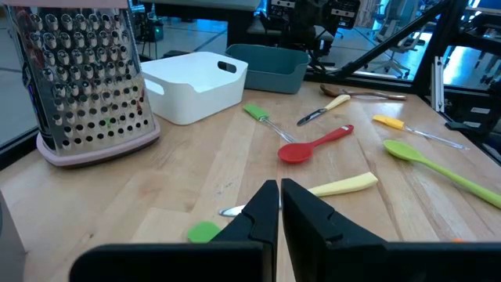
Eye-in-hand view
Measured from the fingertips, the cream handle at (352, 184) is 10.1 inches away.
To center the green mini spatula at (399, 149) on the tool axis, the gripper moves 9.3 inches to the right and 3.9 inches down.
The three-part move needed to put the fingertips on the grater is 8.1 inches to the left, 1.1 inches up and 7.8 inches forward.
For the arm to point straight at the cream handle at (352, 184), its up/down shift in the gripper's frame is 4.3 inches down.
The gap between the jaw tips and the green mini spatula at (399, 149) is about 15.4 inches.
